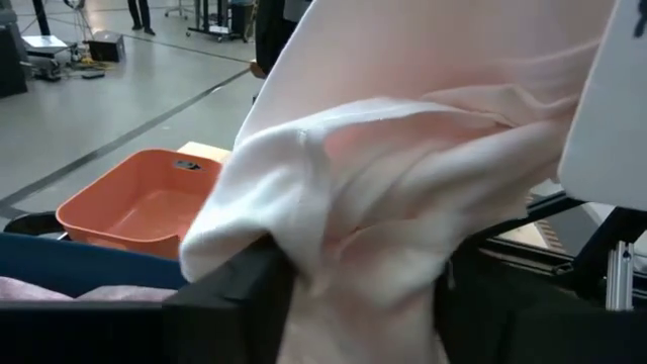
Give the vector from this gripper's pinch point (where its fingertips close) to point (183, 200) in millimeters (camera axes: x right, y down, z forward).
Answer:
(-247, 8, 434)

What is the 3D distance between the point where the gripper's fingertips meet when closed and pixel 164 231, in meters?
0.446

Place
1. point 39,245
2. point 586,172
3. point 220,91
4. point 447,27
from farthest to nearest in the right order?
point 220,91
point 39,245
point 447,27
point 586,172

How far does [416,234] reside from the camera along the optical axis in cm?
8.3

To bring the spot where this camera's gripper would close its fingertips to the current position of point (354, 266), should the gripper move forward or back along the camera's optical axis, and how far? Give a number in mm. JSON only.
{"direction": "back", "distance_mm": 23}

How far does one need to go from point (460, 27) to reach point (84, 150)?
2594 millimetres

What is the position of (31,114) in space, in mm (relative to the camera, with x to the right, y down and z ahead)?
(-2160, -514, 2381)

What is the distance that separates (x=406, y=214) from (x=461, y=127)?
26mm

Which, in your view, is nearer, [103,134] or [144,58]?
[103,134]

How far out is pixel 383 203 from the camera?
8.3 cm

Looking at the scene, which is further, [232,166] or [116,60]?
[116,60]

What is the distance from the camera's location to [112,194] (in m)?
0.462

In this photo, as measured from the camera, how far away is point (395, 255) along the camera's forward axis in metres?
0.084

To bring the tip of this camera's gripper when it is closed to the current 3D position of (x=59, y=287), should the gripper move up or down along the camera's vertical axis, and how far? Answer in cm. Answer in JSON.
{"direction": "down", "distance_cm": 7.4}

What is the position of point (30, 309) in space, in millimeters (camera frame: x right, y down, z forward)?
(-32, 13, 35)

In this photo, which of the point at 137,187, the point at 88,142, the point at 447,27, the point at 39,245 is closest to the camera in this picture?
the point at 447,27

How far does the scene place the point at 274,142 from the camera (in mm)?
87

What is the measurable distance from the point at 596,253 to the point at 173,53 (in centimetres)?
461.0

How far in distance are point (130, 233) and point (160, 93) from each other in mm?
3070

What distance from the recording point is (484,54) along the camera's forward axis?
0.280ft

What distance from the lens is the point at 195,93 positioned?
10.411ft

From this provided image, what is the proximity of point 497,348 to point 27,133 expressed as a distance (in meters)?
2.930

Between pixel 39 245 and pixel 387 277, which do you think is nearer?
pixel 387 277

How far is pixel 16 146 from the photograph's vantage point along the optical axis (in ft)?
6.653

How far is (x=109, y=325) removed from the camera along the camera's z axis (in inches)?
1.36

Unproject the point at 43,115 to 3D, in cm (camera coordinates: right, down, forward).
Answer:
(-208.5, -51.0, 239.6)

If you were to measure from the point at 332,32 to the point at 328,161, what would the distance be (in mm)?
40
